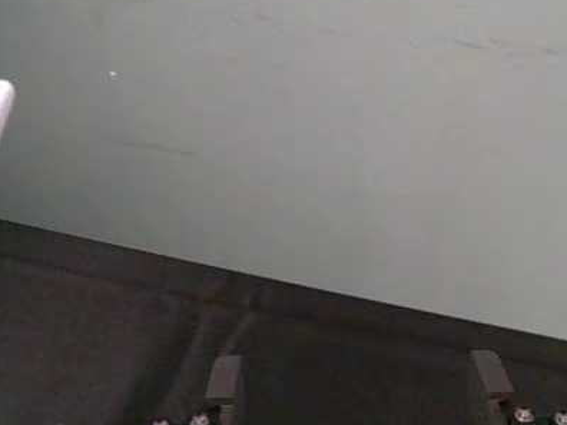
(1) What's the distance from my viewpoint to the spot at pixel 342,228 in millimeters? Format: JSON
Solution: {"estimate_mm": 723}
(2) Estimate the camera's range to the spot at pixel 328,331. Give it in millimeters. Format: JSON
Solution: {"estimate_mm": 369}
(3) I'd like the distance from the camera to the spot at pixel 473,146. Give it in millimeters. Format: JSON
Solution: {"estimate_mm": 632}
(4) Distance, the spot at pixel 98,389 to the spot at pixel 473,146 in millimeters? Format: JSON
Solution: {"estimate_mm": 476}
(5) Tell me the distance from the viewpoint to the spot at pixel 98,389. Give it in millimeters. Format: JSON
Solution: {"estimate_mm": 325}
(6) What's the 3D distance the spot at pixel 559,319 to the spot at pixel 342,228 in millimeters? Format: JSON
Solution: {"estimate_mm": 300}
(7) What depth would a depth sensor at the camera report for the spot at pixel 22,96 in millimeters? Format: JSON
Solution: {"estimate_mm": 748}
